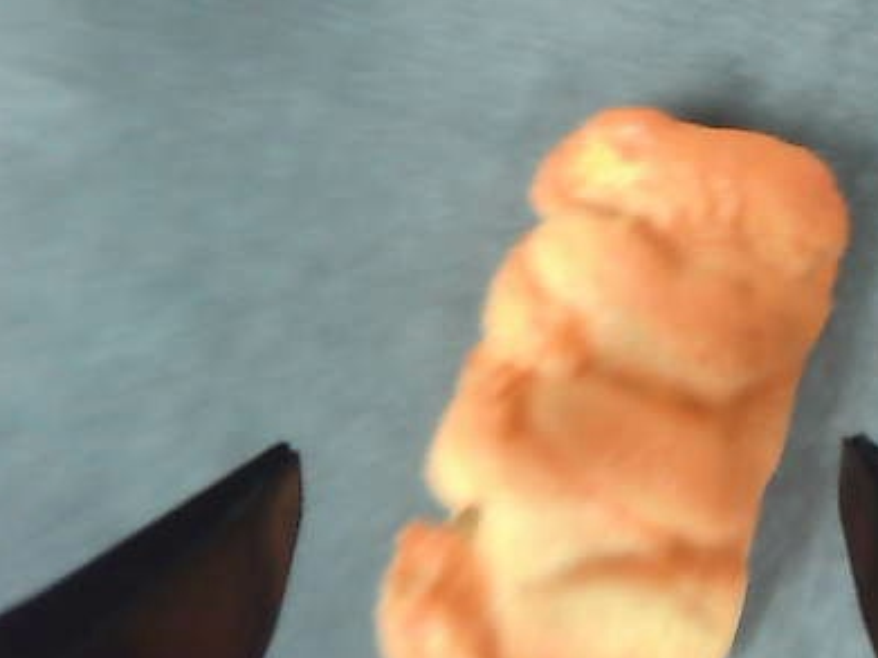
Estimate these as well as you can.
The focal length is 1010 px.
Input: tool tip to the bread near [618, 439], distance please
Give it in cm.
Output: The fingertips are 3.8 cm from the bread near [618, 439].
